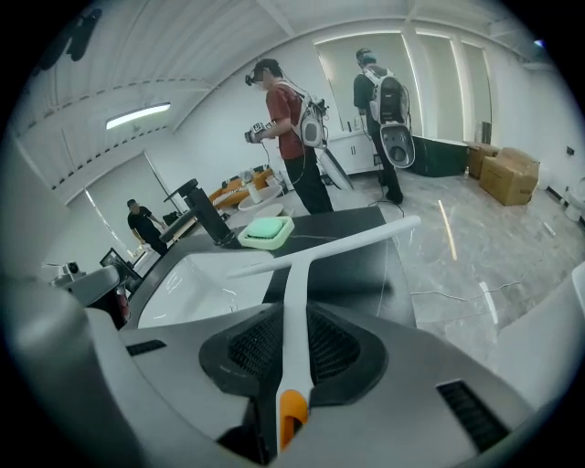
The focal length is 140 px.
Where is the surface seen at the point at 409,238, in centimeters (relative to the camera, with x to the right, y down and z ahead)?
(101.0, 3.7, 102.8)

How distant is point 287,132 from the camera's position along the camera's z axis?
2.703 feet

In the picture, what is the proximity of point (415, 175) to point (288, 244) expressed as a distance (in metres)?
2.686

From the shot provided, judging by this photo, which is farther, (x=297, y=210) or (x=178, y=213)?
(x=178, y=213)

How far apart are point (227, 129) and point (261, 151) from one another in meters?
0.999

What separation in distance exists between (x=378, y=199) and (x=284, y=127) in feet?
4.643

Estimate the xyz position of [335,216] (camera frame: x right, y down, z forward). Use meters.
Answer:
(0.083, -0.038, 0.286)

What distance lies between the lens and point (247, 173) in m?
1.255

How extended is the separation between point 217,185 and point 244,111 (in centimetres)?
217.7

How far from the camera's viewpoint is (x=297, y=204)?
7.801 feet

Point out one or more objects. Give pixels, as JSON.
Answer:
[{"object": "blade", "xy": [347, 242]}, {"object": "handle", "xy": [294, 302]}]

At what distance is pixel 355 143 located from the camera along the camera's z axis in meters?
1.768

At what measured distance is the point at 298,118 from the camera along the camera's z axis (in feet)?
2.471

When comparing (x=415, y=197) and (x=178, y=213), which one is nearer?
(x=415, y=197)

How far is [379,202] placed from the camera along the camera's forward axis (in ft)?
5.007

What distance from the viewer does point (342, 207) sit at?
1732 mm

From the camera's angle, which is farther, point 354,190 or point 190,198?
point 354,190

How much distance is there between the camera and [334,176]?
1003 millimetres
